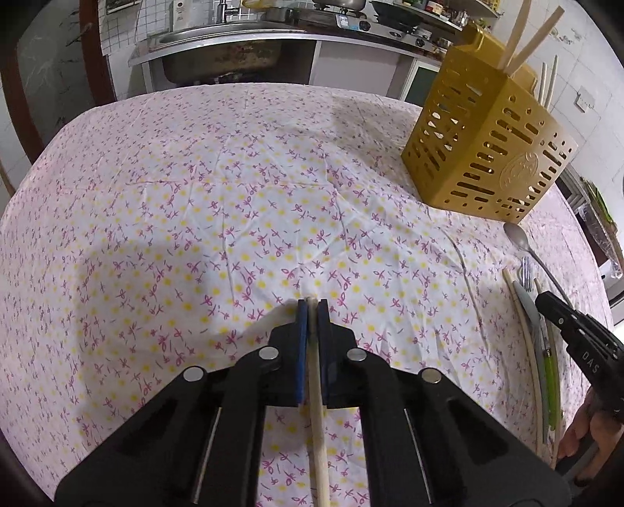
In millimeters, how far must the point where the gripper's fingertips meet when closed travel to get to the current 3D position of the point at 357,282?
32

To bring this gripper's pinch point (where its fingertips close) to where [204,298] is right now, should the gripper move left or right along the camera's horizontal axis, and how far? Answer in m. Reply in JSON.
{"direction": "left", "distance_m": 0.058}

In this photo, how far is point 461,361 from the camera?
12.1 centimetres

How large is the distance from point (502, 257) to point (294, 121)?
0.241m

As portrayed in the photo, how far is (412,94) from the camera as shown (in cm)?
109.4

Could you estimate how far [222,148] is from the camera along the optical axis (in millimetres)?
180

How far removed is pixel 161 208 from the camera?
0.142 meters

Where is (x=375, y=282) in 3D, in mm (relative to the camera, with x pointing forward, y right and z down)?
(141, 38, 21)

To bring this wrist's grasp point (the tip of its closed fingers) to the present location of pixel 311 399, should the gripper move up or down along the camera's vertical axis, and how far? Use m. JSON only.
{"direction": "down", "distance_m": 0.040}

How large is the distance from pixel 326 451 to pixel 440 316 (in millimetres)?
106

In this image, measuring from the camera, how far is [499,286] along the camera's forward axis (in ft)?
0.512

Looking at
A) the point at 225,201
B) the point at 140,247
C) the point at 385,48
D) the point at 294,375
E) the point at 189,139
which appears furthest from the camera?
the point at 385,48

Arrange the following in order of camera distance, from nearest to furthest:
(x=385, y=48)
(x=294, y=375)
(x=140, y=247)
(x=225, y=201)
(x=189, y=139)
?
(x=294, y=375)
(x=140, y=247)
(x=225, y=201)
(x=189, y=139)
(x=385, y=48)

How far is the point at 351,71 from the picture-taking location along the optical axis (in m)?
0.865

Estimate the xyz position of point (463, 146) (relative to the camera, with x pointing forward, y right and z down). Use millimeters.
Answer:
(138, 109, -73)

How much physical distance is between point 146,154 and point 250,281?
159 mm

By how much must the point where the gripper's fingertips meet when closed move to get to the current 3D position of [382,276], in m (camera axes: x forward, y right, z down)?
(0.013, 0.044, -0.017)

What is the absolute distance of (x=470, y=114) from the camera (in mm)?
123

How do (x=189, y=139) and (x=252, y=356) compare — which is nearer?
(x=252, y=356)

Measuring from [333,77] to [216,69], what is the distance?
1.657 feet

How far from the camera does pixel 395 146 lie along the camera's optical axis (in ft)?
0.745

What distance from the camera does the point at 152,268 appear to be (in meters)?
0.120

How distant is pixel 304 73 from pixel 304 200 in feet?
2.888

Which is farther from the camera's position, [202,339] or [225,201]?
[225,201]

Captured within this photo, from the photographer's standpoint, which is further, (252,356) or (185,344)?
(185,344)

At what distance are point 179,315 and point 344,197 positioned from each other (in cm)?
13.3

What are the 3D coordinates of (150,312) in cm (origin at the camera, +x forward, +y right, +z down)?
(10.8, -8.9, 3.6)
